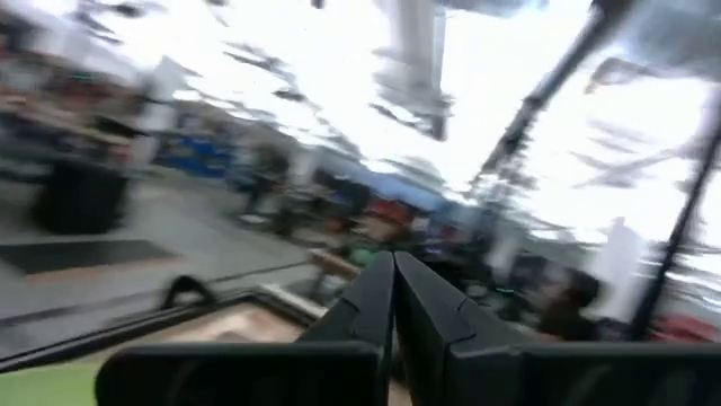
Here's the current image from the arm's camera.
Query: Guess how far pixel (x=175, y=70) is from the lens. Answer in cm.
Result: 439.6cm
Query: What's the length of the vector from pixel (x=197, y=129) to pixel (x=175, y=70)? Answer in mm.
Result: 950mm
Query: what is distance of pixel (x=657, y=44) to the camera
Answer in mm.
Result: 2760mm
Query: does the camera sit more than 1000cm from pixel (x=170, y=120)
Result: No
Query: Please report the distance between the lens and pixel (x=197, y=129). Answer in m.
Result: 5.166m
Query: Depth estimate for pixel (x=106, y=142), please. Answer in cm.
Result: 358.0cm
